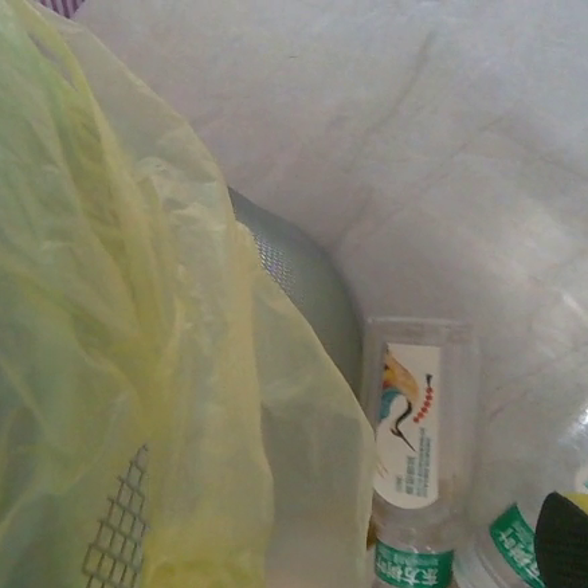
(1) In pixel coordinates, is x of the printed label near <406, 430> minus x of the green leaf label near <510, 533> negative or positive? Answer in JSON.
Solution: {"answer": "negative"}
(2) Pushed sideways the long way to the frame's border, which border does the printed label near <406, 430> hit, left or right? Answer in JSON.
Solution: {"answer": "left"}
(3) Scanning the photo bottom row first and moving up, which gets encountered later, the printed label near <406, 430> or the green leaf label near <510, 533>? Answer in JSON.
Solution: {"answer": "the printed label"}
(4) If pixels are streamed from the bottom row upward, does the green leaf label near <510, 533> arrive before the white-capped bottle near <422, 361>? Answer in JSON.
Solution: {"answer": "yes"}
(5) To put the green leaf label near <510, 533> dead centre, is aiming the camera a bit more to the right the correct fix? Answer in JSON.
Solution: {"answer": "yes"}
(6) Is a right pan the correct fix for the white-capped bottle near <422, 361> being off-centre? Answer in JSON.
Solution: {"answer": "yes"}
